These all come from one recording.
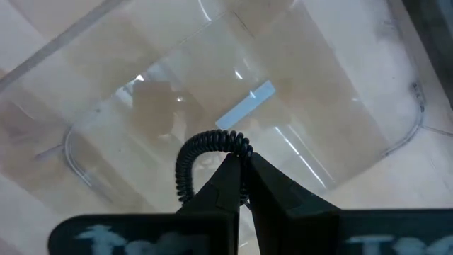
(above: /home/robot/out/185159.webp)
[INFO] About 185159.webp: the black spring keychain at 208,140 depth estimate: 11.2 centimetres
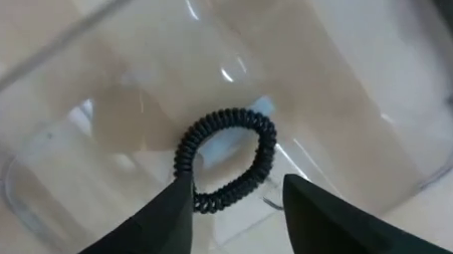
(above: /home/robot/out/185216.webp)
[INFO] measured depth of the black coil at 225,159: 18.0 centimetres
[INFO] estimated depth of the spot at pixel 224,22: 16.7 centimetres
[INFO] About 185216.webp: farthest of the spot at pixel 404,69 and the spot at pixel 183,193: the spot at pixel 404,69
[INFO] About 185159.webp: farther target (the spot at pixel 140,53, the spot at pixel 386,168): the spot at pixel 386,168
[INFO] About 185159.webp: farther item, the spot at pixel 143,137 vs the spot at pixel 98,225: the spot at pixel 143,137
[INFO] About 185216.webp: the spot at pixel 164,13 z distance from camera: 16.2 centimetres
